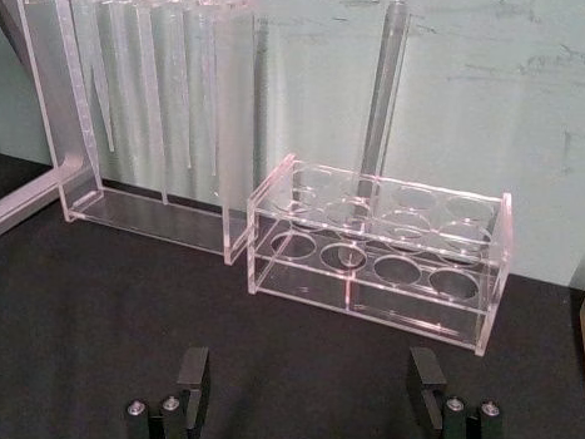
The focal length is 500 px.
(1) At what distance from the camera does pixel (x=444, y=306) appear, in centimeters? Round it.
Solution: 33
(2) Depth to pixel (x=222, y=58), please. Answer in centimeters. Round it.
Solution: 32
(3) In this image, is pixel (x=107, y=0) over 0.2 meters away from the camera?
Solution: yes
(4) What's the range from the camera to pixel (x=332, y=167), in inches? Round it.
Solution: 15
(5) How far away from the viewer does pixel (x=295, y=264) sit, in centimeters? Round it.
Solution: 35
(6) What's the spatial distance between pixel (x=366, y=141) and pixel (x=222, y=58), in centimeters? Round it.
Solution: 12
